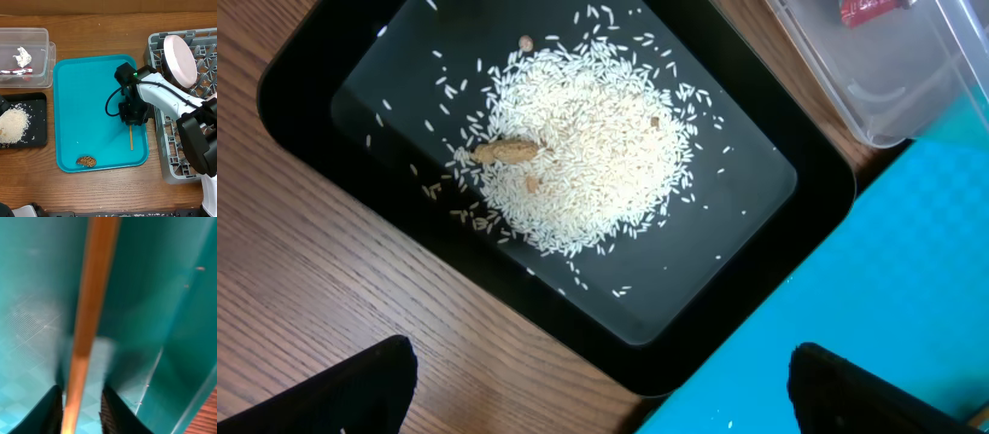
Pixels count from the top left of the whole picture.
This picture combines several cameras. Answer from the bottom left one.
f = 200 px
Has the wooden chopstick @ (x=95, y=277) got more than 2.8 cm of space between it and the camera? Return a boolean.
True
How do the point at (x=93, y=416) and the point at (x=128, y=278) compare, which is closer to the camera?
The point at (x=128, y=278).
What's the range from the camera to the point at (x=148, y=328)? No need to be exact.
8 cm.
